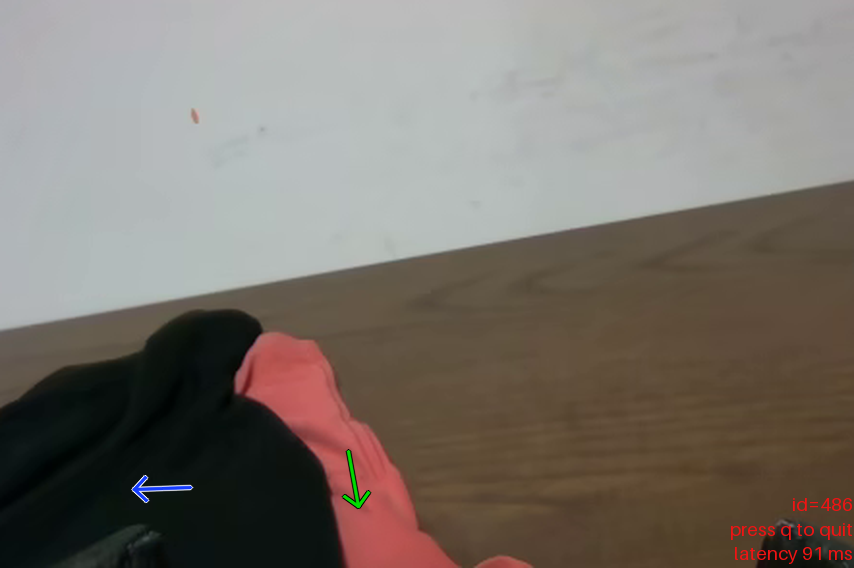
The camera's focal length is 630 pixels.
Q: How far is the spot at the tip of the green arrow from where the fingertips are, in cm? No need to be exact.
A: 24
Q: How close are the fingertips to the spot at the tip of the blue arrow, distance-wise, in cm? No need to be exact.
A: 34
